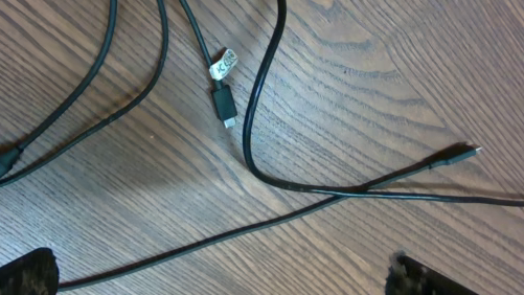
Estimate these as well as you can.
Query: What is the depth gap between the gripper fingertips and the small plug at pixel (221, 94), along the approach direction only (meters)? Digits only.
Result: 0.134
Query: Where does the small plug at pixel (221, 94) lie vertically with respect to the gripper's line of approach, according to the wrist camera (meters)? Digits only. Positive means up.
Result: +0.010
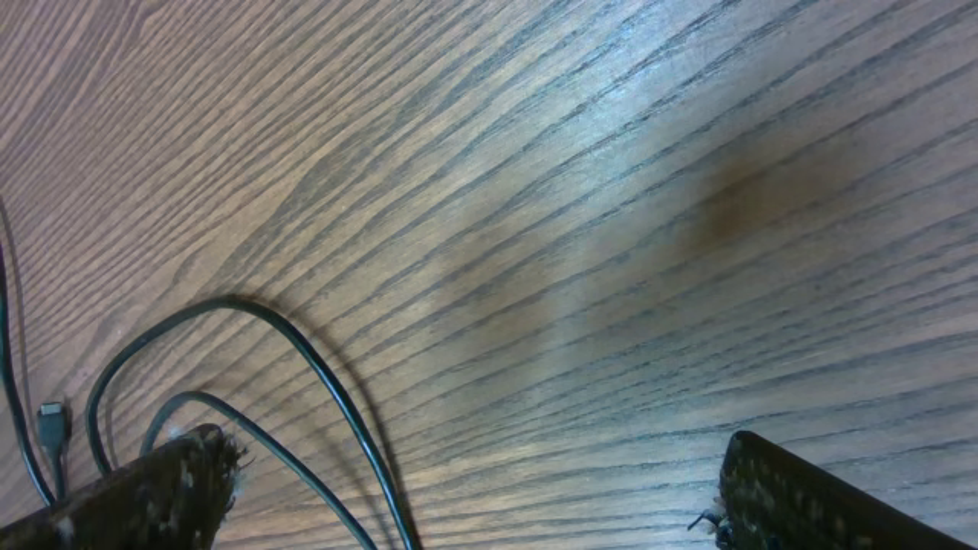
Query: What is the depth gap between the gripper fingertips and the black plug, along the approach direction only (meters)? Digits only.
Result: 0.144
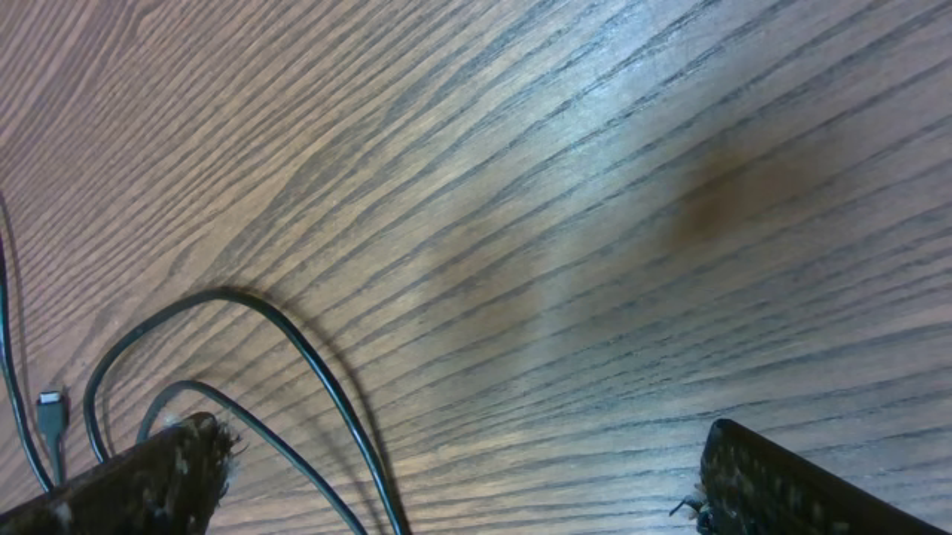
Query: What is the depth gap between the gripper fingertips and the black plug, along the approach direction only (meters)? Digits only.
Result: 0.146
